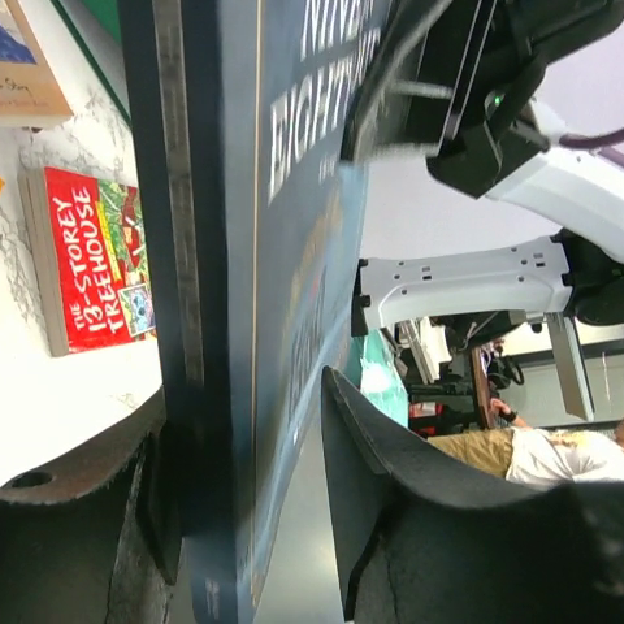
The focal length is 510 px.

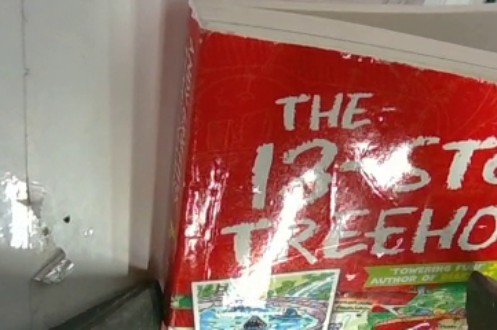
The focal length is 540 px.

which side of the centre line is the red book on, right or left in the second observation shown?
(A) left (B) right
(B)
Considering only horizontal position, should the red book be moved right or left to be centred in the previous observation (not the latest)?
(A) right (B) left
(A)
